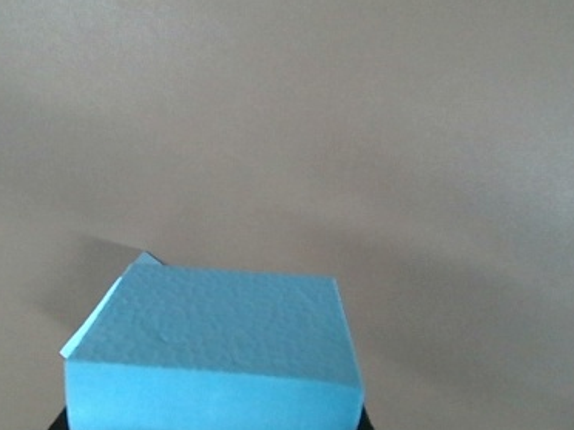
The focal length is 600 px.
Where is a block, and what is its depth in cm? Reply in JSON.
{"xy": [215, 395], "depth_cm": 11.5}
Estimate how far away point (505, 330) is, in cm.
39.4
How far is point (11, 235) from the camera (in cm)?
39.4
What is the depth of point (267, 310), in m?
0.143
